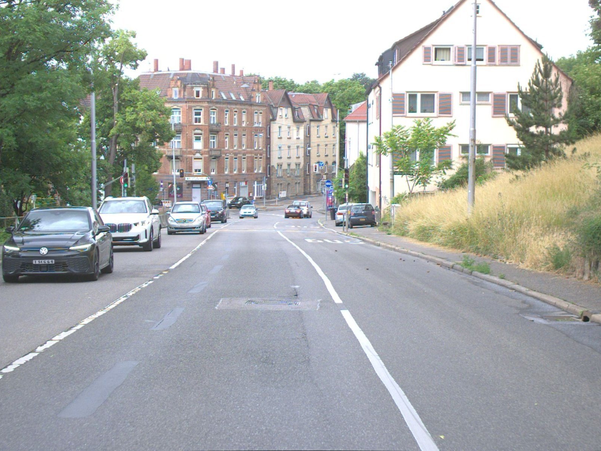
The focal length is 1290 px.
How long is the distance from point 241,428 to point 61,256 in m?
16.5

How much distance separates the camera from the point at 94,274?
26449mm

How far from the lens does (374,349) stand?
43.2 ft

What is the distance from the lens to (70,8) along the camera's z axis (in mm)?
59097

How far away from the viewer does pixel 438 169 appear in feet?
215

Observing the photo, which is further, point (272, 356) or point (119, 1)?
point (119, 1)

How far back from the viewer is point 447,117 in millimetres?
73000

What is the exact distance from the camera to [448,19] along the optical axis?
74.9 m

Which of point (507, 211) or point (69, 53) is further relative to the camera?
point (69, 53)

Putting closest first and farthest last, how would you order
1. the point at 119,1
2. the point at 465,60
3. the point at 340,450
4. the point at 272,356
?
the point at 340,450
the point at 272,356
the point at 119,1
the point at 465,60

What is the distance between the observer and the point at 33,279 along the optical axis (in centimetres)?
2500

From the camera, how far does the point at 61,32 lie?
53368 millimetres

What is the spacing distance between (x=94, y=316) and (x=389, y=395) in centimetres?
749

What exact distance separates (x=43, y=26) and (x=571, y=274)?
2930cm

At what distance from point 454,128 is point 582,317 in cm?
4882

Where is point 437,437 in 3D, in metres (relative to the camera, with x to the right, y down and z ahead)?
(0.89, 1.37, 8.39)

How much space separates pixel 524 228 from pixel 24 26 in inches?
945

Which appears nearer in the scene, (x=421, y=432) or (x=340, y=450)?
(x=340, y=450)

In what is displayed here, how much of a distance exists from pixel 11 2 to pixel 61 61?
4033 millimetres

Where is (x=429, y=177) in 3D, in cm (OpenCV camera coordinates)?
(675, -247, 6731)

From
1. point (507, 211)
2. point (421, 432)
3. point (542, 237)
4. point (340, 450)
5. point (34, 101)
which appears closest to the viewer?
point (340, 450)

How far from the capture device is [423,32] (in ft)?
246

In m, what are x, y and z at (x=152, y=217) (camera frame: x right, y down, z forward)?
(-4.63, -0.26, 40.25)
